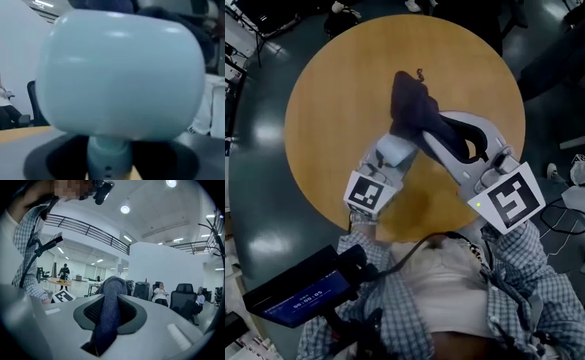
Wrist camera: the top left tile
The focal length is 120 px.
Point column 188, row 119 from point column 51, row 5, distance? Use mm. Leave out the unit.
6608
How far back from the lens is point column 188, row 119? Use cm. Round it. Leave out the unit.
7
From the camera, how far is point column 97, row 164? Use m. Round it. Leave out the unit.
0.08
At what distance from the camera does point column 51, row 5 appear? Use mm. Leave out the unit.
4360
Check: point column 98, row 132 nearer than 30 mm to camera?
No.
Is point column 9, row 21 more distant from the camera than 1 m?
Yes.
